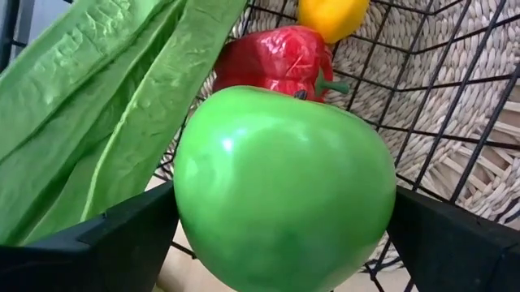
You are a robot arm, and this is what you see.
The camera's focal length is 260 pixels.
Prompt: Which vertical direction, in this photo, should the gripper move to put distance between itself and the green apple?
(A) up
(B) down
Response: B

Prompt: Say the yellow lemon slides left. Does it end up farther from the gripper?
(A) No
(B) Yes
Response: A

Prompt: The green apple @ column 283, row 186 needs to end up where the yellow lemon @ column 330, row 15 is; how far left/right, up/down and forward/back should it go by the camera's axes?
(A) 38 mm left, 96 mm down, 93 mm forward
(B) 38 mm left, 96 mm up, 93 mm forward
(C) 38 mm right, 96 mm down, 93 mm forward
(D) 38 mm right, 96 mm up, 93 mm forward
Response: D

